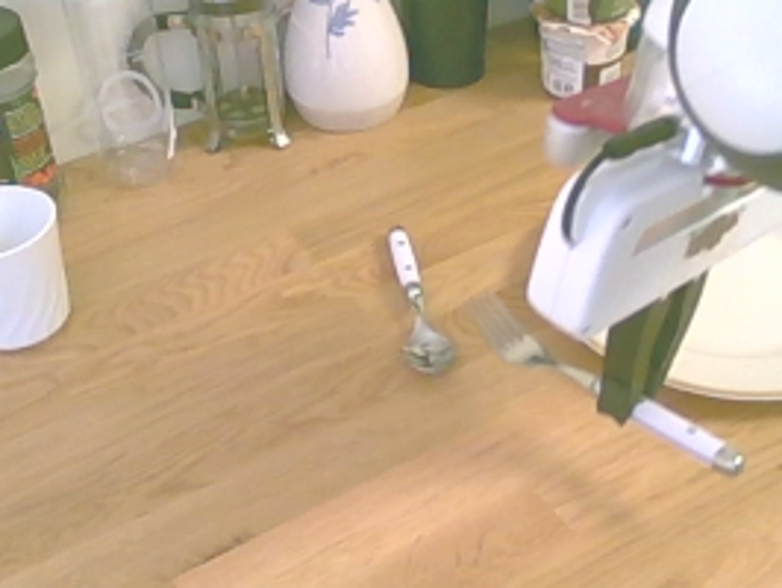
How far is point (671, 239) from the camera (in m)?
0.543
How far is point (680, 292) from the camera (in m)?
0.599
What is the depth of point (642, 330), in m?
0.592
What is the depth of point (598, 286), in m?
0.511
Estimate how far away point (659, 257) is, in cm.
54.2
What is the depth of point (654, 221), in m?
0.526
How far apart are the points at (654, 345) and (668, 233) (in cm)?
8.5
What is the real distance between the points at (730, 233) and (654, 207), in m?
0.093
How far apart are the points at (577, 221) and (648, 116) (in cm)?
6.4
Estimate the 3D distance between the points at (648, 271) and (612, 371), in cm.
10.2
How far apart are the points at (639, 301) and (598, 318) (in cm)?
3.2
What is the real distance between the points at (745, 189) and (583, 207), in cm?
9.4
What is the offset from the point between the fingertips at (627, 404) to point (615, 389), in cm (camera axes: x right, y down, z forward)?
-0.9, -1.0, -1.6
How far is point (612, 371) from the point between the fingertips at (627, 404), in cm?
3.1
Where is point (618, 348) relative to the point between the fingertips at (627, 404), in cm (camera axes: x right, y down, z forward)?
-1.0, -3.4, -3.4
